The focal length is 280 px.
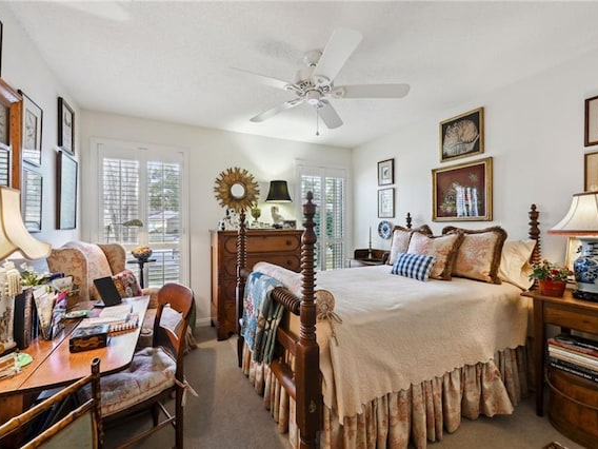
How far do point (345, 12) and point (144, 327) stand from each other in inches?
106

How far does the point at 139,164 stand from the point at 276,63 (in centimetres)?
220

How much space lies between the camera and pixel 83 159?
311 cm

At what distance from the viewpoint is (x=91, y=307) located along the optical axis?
1.86m

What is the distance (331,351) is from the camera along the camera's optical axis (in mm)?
1447

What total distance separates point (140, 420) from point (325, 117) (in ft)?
8.95

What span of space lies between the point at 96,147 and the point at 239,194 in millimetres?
1749

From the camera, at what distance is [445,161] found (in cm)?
330

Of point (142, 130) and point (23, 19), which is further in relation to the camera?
point (142, 130)

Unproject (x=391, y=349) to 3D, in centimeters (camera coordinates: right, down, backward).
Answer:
(53, 72, -162)

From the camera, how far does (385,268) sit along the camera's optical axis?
9.83 feet

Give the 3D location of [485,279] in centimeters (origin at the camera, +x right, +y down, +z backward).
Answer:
(152, 45, -231)

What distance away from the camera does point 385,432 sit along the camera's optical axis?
1605 millimetres

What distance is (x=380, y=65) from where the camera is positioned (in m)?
2.30

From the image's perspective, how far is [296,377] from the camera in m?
1.44

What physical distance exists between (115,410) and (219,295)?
1927 millimetres

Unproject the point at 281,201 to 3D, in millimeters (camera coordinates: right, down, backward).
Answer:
(-255, -328, -4022)

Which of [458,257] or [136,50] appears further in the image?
[458,257]

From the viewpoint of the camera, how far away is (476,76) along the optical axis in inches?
99.2

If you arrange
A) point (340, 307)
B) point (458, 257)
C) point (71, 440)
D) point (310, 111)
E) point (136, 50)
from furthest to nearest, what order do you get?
1. point (310, 111)
2. point (458, 257)
3. point (136, 50)
4. point (340, 307)
5. point (71, 440)

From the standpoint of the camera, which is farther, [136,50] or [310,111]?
[310,111]

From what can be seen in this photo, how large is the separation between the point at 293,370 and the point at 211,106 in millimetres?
2749

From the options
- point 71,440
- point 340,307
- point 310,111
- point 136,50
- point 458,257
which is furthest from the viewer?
point 310,111
